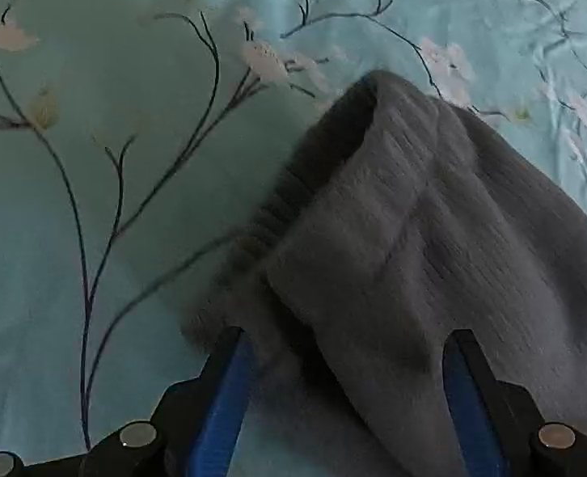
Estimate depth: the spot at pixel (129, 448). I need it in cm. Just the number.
7.6
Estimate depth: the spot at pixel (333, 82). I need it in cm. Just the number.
22.9
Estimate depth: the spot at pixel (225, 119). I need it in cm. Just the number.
19.7
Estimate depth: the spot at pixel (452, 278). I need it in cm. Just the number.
13.7
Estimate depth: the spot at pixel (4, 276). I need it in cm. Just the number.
14.1
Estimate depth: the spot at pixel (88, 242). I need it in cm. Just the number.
15.7
